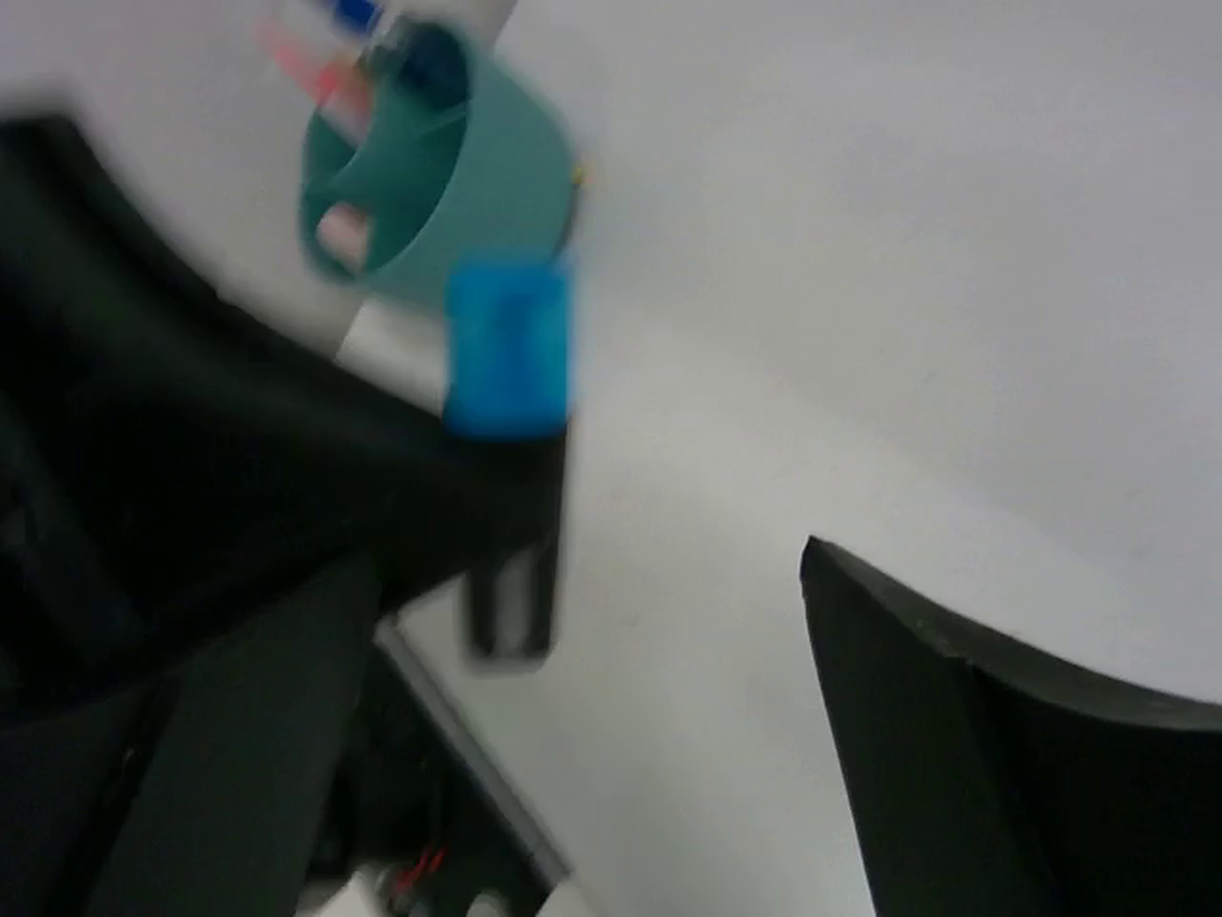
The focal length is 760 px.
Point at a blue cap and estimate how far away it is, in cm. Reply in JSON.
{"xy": [506, 306], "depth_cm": 15.0}
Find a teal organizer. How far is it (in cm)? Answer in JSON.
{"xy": [455, 182], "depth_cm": 34.5}
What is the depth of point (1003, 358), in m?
0.28
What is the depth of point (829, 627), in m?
0.12
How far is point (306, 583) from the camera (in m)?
0.12
